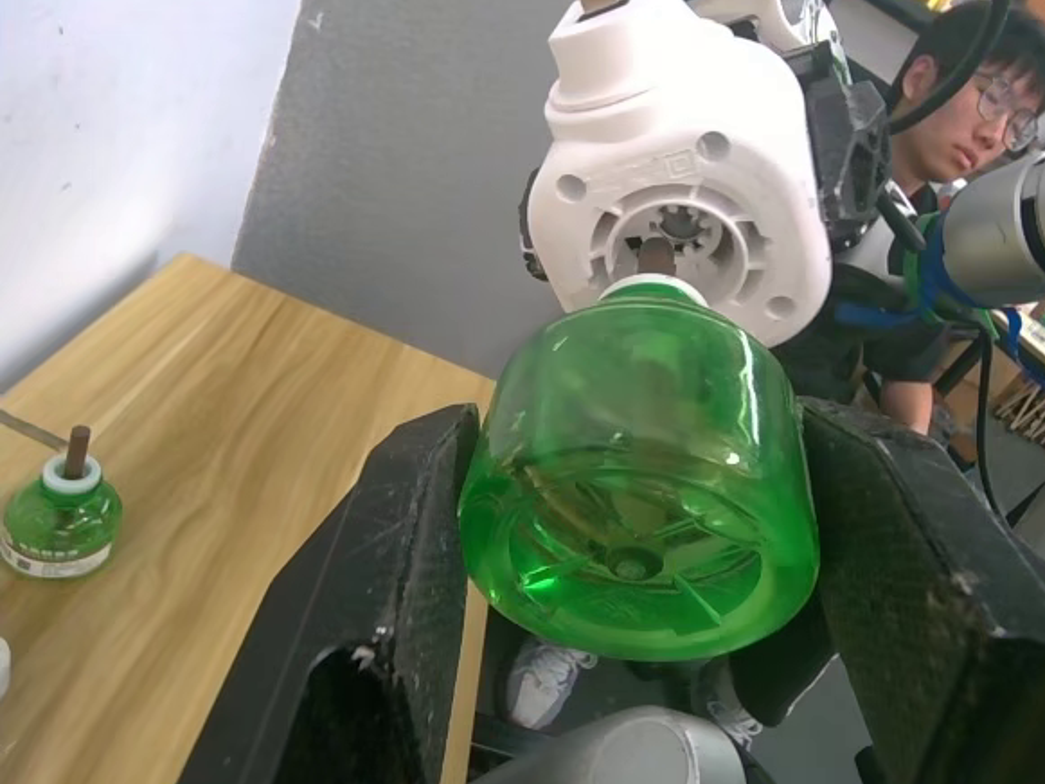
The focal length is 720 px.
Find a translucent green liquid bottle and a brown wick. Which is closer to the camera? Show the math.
Translucent green liquid bottle: at (637, 522), depth ≈ 8.2 cm
Brown wick: at (78, 445), depth ≈ 30.7 cm
Comparison: 8.2 < 30.7
Closer: translucent green liquid bottle
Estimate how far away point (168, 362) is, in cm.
43.6
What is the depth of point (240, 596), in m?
0.35
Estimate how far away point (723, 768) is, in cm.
32.4
